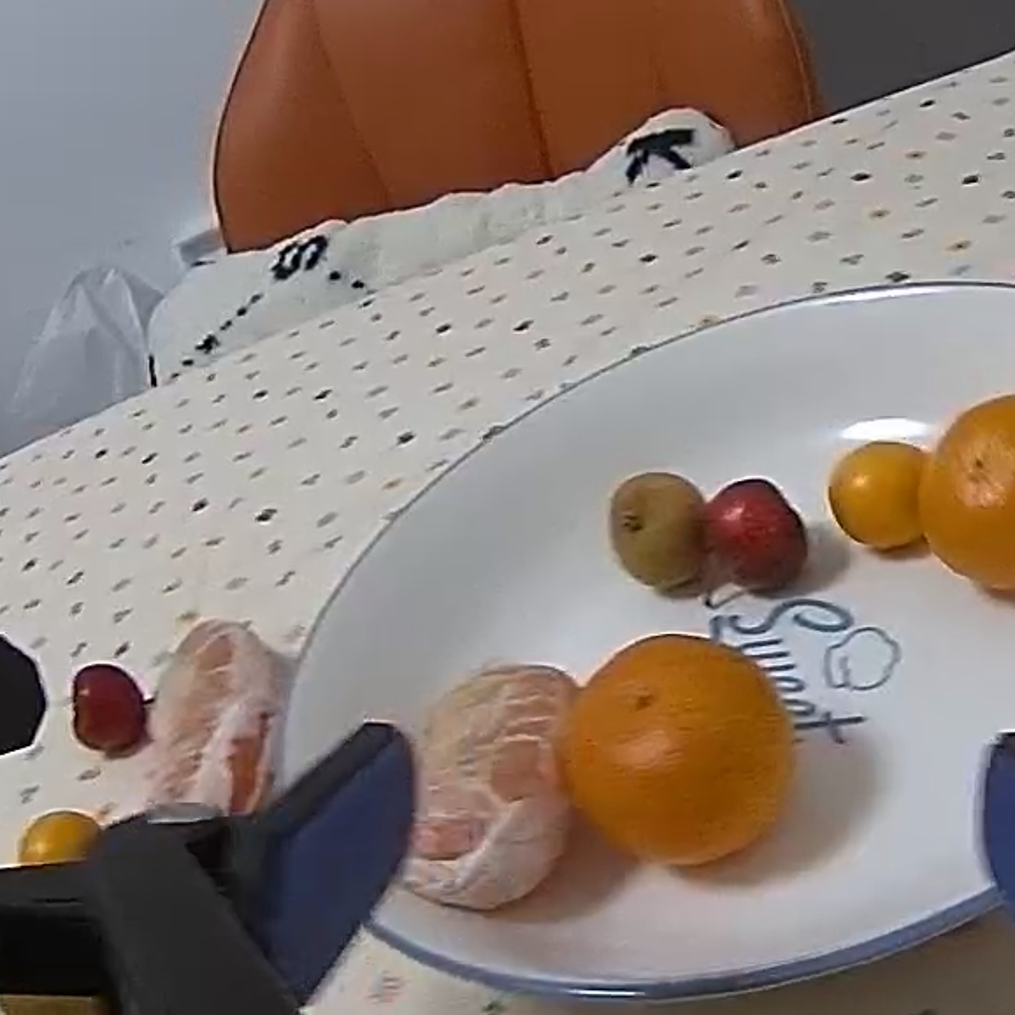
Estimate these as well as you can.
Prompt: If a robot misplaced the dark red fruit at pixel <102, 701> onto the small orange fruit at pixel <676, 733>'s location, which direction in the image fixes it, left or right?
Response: left

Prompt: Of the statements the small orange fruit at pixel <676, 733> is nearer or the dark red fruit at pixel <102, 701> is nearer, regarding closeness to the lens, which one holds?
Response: the small orange fruit is nearer

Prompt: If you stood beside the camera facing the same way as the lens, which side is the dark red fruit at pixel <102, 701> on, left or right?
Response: left

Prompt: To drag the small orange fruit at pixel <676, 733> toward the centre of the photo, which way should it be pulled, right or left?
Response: left

